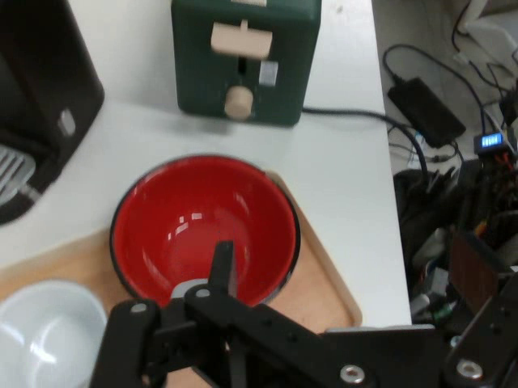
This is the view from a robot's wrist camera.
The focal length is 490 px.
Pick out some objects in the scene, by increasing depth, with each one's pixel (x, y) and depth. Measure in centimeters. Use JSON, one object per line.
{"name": "white bowl", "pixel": [51, 331], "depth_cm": 38.9}
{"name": "black coffee machine", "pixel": [52, 91], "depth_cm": 43.1}
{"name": "wooden tray", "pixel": [315, 297], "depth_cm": 44.3}
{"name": "red bowl", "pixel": [166, 229], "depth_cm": 44.7}
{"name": "green toaster", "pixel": [250, 61], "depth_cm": 45.2}
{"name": "black power adapter", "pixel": [426, 114], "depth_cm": 127.2}

